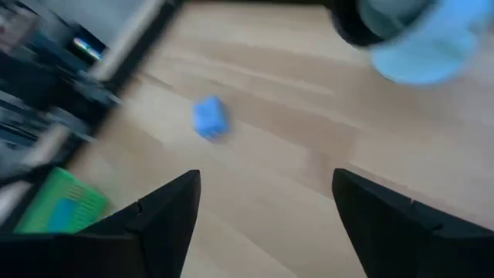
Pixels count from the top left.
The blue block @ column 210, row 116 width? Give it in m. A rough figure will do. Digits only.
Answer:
0.05
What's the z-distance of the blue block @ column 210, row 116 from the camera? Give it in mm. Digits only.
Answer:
397
